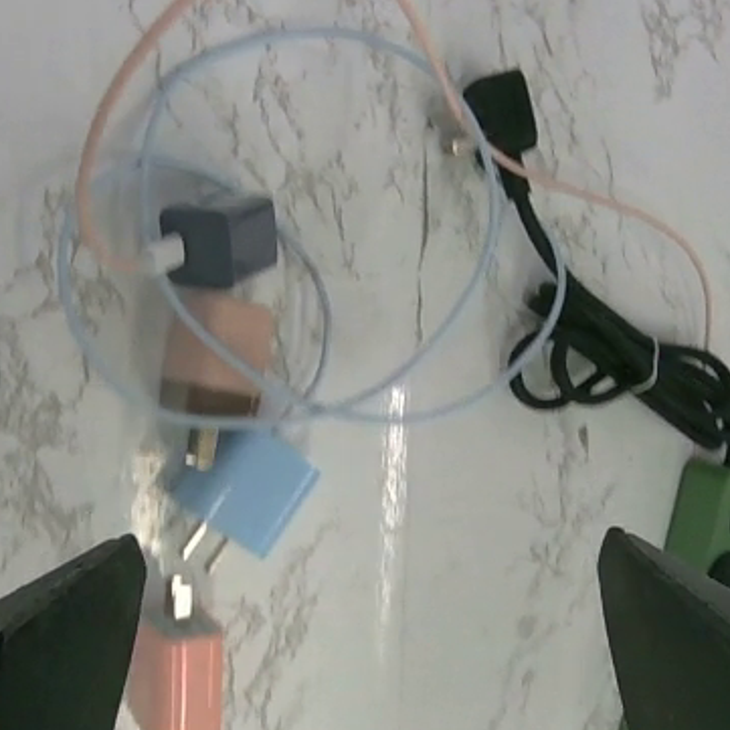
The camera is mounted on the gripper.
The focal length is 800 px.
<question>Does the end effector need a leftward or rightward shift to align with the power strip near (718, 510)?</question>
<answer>right</answer>
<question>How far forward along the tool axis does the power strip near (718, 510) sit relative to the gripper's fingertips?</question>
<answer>approximately 183 mm</answer>
